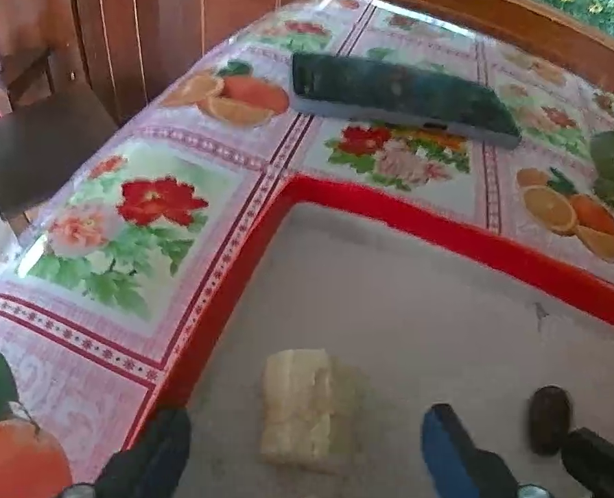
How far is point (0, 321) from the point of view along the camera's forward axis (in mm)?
135

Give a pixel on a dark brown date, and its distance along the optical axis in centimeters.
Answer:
[549,417], 13.0 centimeters

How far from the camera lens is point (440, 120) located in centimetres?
25.8

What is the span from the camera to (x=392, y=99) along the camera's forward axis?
0.263 metres

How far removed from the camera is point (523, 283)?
0.170 metres

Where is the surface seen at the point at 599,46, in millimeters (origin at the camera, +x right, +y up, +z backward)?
(759, 562, -818)

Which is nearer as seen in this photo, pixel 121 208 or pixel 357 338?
pixel 357 338

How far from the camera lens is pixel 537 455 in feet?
0.430

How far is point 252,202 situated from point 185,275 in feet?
0.172

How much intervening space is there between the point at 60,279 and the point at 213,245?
0.219 ft

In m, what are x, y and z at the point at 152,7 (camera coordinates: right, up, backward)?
(-0.440, 0.718, -1.027)

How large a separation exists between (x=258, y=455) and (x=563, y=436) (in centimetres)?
11.5

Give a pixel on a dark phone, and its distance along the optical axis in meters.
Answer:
(398,100), 0.265 meters

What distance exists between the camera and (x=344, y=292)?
0.169m

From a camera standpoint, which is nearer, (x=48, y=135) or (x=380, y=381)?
(x=380, y=381)

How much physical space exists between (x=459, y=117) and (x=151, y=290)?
22.4cm

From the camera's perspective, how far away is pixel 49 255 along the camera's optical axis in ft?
0.516

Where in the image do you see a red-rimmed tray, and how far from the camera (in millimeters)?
(475, 246), 168 millimeters

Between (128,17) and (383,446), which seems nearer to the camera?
(383,446)

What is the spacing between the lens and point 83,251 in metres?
0.160
